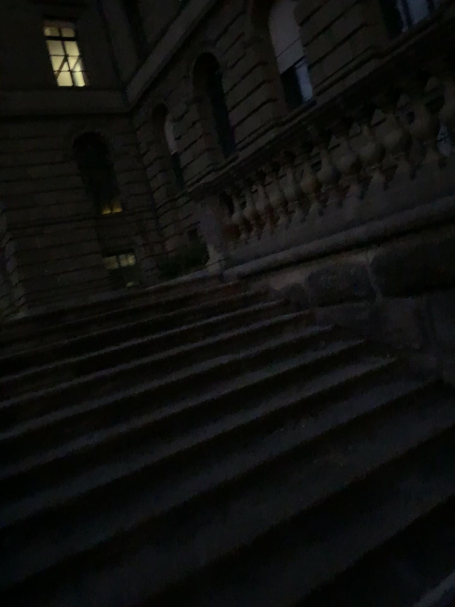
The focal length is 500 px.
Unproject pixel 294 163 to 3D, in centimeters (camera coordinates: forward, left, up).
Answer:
(497, -67, 132)

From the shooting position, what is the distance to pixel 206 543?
2359mm

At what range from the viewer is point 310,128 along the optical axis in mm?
4492

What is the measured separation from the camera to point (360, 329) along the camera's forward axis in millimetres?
4211

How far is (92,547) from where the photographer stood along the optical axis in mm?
2336

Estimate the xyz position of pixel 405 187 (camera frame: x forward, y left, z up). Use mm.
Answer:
(3812, -1358, 831)

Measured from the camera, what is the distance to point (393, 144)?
3871mm

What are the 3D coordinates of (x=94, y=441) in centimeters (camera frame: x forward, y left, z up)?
(311, 81, -89)

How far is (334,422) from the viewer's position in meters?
3.29

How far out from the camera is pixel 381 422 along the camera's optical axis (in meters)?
3.31

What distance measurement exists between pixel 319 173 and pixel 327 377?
6.41 ft

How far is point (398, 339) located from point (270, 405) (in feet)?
4.08

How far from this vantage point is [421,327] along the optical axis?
3748 millimetres

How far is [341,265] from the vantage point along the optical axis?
170 inches

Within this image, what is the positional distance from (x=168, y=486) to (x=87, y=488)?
433mm
